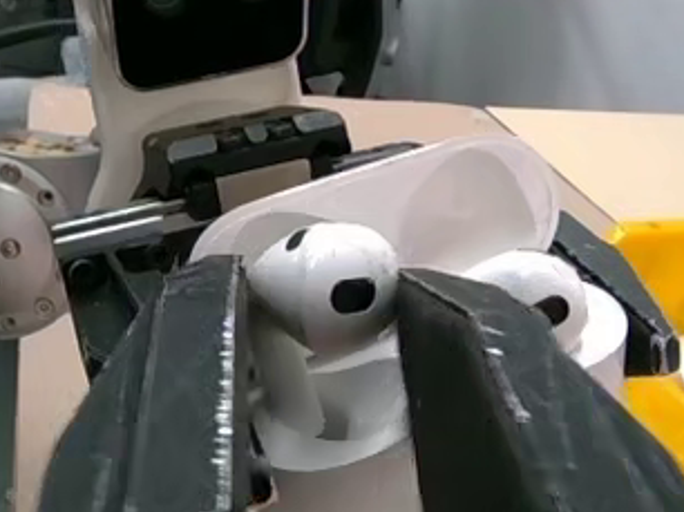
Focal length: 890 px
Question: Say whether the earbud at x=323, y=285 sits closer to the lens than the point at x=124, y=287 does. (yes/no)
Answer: yes

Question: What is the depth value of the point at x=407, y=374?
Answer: That's 0.095 m.

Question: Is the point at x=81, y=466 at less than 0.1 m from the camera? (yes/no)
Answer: yes

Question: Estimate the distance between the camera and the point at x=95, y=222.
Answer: That's 0.158 m.

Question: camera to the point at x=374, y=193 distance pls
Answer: Somewhere near 0.119 m.

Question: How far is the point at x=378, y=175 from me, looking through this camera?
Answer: It's roughly 0.119 m from the lens.

